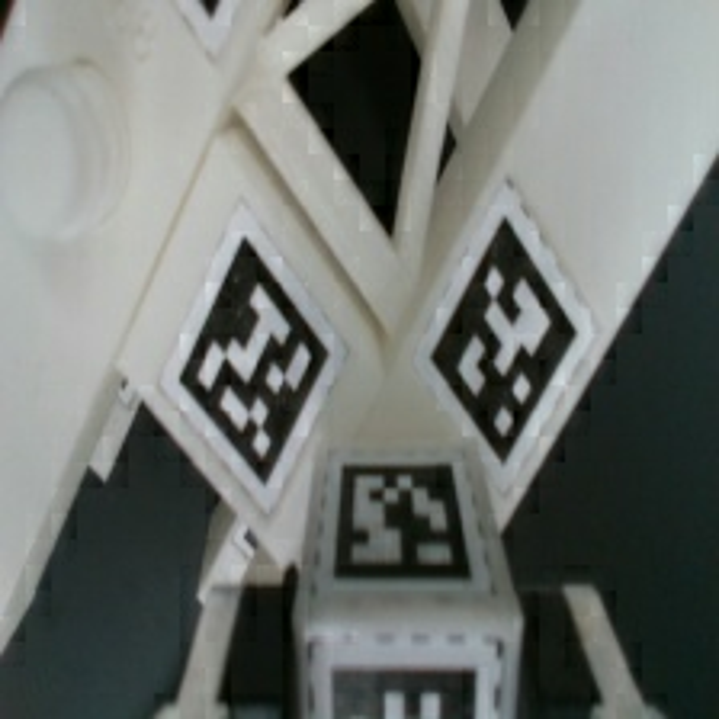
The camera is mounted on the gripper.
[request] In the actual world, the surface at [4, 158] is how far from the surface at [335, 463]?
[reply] Just about 5.6 centimetres.
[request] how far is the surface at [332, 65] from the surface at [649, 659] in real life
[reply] That's roughly 20.0 centimetres.
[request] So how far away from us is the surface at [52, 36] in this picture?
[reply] 8.7 centimetres, roughly.
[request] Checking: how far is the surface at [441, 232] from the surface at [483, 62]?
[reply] ~5.6 centimetres
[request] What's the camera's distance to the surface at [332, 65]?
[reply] About 17.6 centimetres.
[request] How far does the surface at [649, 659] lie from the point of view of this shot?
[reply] The surface at [649, 659] sits about 22.8 centimetres away.
